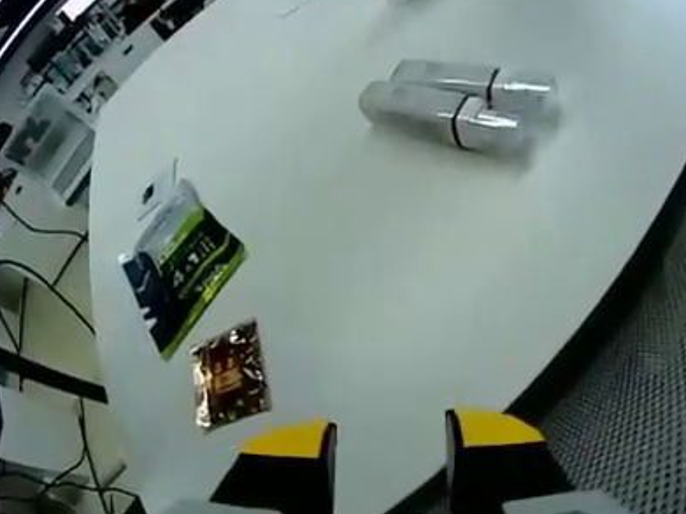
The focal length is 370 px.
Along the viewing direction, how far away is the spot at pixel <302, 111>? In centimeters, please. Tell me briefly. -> Roughly 33 cm from the viewpoint.
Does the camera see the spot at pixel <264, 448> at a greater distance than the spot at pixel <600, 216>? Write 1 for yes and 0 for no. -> 0
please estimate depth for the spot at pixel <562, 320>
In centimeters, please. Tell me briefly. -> About 16 cm.
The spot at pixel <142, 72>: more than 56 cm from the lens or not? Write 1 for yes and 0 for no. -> 1
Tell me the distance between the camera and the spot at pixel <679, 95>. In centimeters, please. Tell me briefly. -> 17 cm.
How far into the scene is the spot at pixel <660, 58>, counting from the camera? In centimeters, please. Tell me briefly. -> I'd estimate 18 cm.
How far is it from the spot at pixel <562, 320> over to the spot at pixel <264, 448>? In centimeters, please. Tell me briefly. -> approx 15 cm
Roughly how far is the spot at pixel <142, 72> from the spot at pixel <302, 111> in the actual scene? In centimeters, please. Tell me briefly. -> ~77 cm
